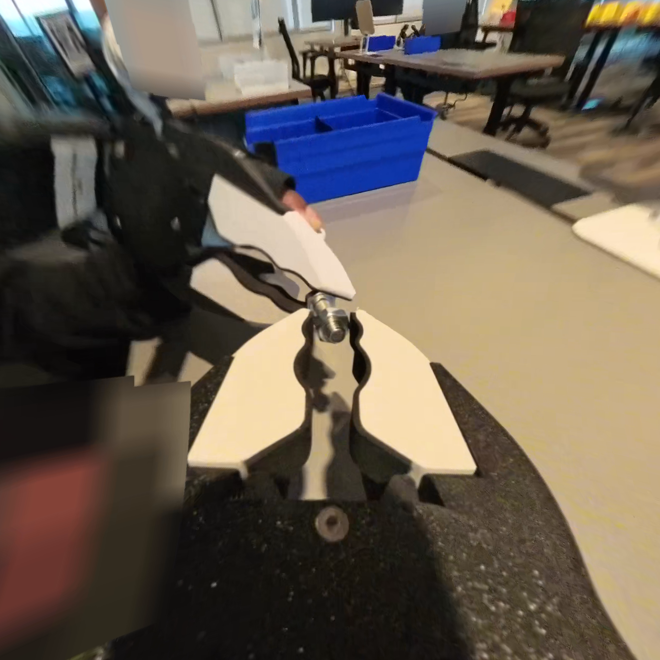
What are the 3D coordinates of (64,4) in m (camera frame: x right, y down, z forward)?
(-3.026, -3.712, 3.159)

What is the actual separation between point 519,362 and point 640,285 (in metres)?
0.189

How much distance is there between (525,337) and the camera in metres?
0.266

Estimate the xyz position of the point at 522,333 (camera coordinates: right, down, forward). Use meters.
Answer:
(0.186, 0.003, 0.268)

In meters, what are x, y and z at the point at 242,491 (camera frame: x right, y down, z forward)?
(-0.020, 0.036, 0.062)

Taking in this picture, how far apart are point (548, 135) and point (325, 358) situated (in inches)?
152.76

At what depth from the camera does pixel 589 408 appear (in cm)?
21.5

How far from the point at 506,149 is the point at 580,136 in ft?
11.704

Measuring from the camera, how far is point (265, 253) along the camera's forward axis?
148 millimetres

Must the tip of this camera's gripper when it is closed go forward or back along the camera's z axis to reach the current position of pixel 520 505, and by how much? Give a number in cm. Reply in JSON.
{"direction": "back", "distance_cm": 8.8}

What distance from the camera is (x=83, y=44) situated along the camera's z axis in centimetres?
187.7

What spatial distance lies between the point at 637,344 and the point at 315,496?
12.22 inches

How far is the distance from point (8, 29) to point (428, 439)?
1.973m

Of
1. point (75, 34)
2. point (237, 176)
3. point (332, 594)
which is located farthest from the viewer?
point (75, 34)

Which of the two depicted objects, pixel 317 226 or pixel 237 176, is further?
pixel 317 226

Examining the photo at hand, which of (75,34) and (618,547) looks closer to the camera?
(618,547)

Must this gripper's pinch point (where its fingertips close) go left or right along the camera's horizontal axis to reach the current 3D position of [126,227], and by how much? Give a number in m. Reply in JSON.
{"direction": "left", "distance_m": 0.119}

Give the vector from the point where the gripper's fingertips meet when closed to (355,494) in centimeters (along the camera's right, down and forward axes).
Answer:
(1.8, 12.3, 4.6)

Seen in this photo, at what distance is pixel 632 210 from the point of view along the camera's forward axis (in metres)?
0.392

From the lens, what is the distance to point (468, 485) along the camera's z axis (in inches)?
2.29

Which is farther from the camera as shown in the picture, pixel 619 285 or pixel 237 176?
pixel 619 285

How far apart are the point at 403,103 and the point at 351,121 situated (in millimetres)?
125

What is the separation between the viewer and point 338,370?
0.842 ft

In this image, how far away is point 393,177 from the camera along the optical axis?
501 mm

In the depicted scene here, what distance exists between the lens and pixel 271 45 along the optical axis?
4.800m

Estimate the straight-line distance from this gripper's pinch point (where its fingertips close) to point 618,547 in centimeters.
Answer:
21.7

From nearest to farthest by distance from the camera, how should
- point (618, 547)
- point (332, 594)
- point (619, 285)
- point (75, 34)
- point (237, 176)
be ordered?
point (332, 594)
point (237, 176)
point (618, 547)
point (619, 285)
point (75, 34)
